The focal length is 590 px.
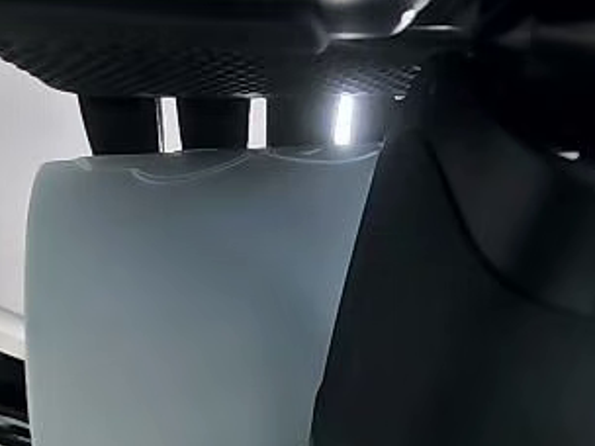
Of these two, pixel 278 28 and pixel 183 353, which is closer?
pixel 278 28

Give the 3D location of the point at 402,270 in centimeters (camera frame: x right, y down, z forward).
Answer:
(1.2, 0.5, 6.9)

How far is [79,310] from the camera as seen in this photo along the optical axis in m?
0.101

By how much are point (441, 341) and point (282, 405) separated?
1.57 inches

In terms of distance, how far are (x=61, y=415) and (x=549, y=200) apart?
0.280ft

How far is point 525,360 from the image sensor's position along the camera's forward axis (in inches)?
2.54

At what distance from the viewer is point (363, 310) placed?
7.6cm

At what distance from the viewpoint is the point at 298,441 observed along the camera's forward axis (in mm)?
96

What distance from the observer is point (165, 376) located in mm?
100

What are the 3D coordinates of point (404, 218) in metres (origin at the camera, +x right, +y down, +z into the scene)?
(0.012, -0.001, 0.068)

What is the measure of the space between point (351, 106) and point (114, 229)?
4.8cm

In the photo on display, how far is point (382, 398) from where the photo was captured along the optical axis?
0.074m

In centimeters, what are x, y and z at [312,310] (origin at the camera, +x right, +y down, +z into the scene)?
(0.2, 1.4, 9.9)

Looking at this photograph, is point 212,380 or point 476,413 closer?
point 476,413

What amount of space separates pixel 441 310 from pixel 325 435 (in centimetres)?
3.1

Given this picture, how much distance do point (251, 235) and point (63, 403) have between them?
43 mm

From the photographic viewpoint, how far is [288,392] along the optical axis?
0.321ft

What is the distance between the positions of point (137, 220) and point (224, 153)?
0.071 ft

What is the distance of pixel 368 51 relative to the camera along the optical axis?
3.05 inches

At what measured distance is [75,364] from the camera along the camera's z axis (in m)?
0.101
